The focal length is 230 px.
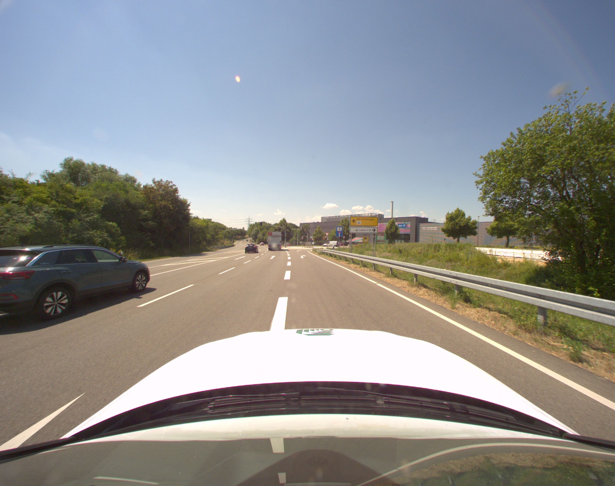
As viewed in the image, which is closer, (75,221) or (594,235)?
(594,235)

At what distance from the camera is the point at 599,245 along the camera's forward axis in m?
8.34

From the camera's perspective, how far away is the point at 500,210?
11.2m

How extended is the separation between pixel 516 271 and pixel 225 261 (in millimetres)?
20760

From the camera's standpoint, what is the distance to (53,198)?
1974 centimetres

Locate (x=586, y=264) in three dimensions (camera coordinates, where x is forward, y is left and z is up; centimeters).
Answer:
(899, -1075, -90)

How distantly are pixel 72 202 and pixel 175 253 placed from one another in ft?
47.9

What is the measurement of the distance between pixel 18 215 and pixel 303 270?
774 inches

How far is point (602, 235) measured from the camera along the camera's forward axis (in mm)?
8394

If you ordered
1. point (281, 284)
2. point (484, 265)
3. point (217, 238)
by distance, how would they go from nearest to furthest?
point (281, 284) < point (484, 265) < point (217, 238)

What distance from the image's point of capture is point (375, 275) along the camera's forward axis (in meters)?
10.3

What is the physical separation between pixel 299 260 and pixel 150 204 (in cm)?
2466

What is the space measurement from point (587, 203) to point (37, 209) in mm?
30932

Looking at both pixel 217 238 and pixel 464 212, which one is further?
pixel 217 238

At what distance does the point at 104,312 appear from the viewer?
207 inches

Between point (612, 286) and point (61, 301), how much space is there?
16.4 meters

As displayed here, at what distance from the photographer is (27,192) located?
17633 millimetres

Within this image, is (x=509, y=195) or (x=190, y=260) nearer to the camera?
(x=509, y=195)

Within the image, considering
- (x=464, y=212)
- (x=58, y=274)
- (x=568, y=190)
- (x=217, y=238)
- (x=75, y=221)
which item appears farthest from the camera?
(x=217, y=238)

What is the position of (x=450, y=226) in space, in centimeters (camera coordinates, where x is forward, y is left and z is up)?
(6094, -3684, 388)

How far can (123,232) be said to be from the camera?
25807 millimetres

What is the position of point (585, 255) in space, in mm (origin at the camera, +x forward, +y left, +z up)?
(9291, -11045, -565)

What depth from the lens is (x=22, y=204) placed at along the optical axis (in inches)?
673
